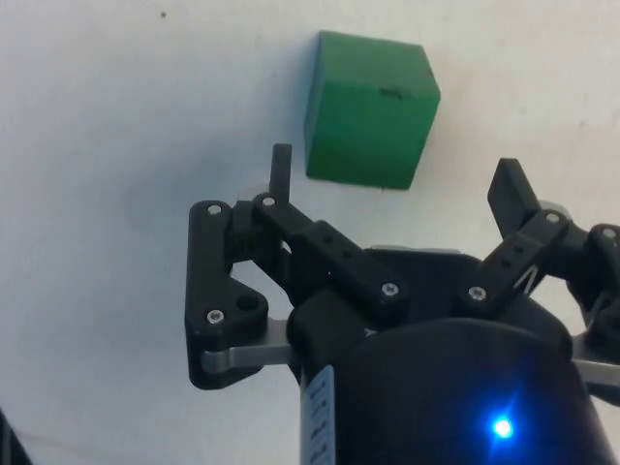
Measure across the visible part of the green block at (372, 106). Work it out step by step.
True span ≈ 6.9 cm
Edge pixels: (361, 185), (383, 40)
Span in pixels = √((383 - 361)² + (185 - 40)²) = 147 px
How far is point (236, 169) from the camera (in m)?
0.329
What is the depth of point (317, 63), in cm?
27.8
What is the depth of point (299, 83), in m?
0.296
